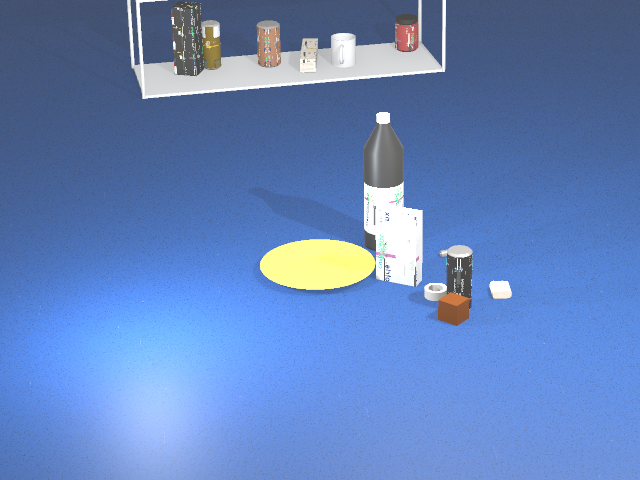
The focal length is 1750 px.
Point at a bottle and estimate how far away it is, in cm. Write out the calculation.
Position in the image: (381, 174)
Edges: (364, 181), (402, 181)
Size in the image = 402 - 364 = 38 px
Actual size ≈ 8.4 cm
Distance from the camera = focal length · actual size / size in the image = 1750 · 8.4 / 38 = 386.8 cm
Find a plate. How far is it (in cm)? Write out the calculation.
Position in the image: (317, 264)
Edges: (260, 264), (374, 264)
Size in the image = 374 - 260 = 114 px
Actual size ≈ 24.9 cm
Distance from the camera = focal length · actual size / size in the image = 1750 · 24.9 / 114 = 382.2 cm
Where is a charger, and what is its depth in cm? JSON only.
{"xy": [500, 289], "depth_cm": 369.2}
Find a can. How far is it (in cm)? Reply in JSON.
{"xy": [459, 271], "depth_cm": 359.7}
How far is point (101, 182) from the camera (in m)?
4.30
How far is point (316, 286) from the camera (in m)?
3.74
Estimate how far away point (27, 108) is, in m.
4.78
